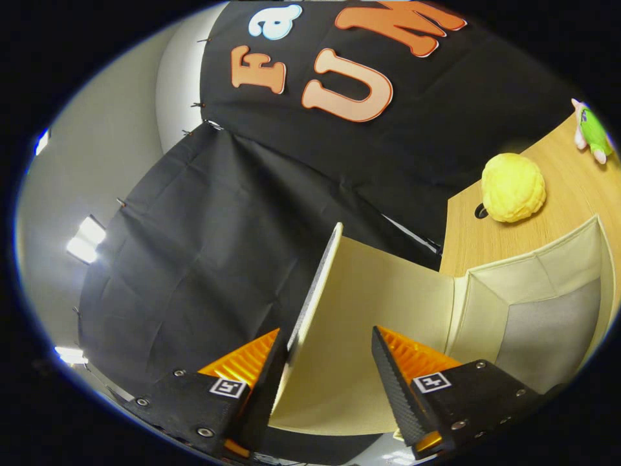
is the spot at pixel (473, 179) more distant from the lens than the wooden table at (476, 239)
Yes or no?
Yes.
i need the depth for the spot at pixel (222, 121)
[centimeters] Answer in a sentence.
From the lens, the spot at pixel (222, 121) is about 100.4 cm away.
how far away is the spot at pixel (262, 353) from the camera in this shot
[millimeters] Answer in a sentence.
From the viewpoint of this photo, the spot at pixel (262, 353) is 99 mm away.
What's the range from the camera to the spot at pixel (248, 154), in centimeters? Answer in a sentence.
The spot at pixel (248, 154) has a depth from the camera of 99.0 cm.
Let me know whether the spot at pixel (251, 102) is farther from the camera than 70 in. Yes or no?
No.
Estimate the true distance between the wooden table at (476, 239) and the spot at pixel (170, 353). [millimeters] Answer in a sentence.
The distance separating the wooden table at (476, 239) and the spot at pixel (170, 353) is roughly 1215 mm.
